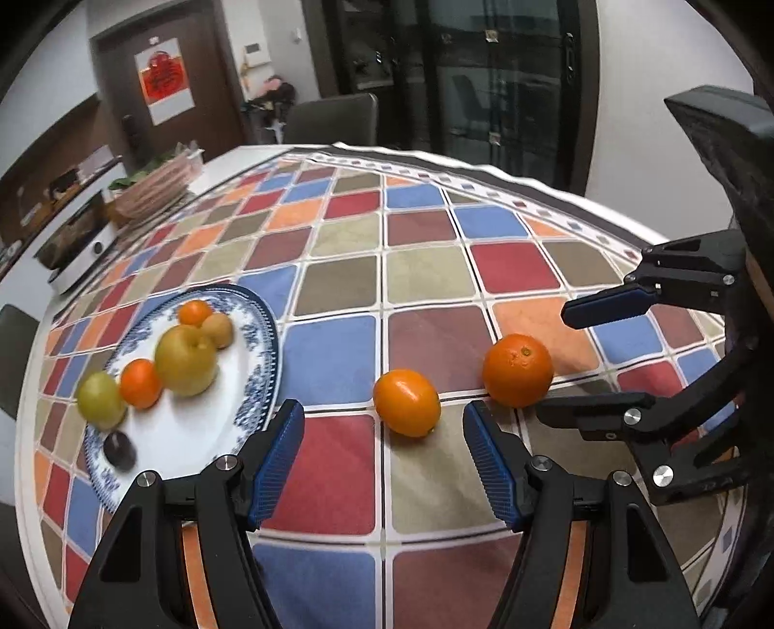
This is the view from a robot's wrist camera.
If a spotlight crossed the photo starting at the left edge, would it light the bigger round orange seen at x=518, y=370 before or after lighting the centre? Format: JSON Answer: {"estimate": "after"}
If the blue-and-white plate seen at x=264, y=387 swapped spots with whatever lies at the centre of the frame, would the centre item head left or right? Format: JSON Answer: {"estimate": "left"}
Would panning the wrist camera slightly left bring the bigger round orange seen at x=518, y=370 nearer the image centre? Format: JSON Answer: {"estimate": "no"}
If the blue-and-white plate seen at x=264, y=387 had to be moved to sit on the centre marker, should it go right or left? Format: JSON Answer: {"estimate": "right"}
